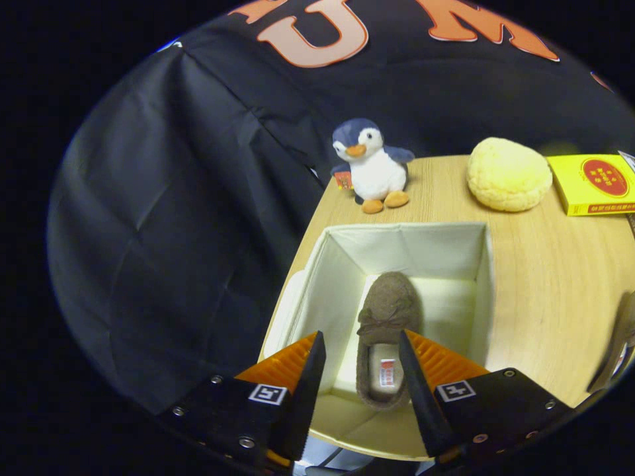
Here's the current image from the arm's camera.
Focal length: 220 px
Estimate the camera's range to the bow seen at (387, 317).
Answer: The bow seen at (387, 317) appears at a camera distance of 9.6 in.
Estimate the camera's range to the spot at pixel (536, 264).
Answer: The spot at pixel (536, 264) appears at a camera distance of 8.1 in.
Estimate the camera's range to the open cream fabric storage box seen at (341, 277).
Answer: The open cream fabric storage box seen at (341, 277) appears at a camera distance of 11.3 in.
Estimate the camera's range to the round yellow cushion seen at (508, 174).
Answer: The round yellow cushion seen at (508, 174) appears at a camera distance of 8.9 in.
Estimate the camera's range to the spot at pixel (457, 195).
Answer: The spot at pixel (457, 195) appears at a camera distance of 14.6 in.
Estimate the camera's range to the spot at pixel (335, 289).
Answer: The spot at pixel (335, 289) appears at a camera distance of 10.9 in.
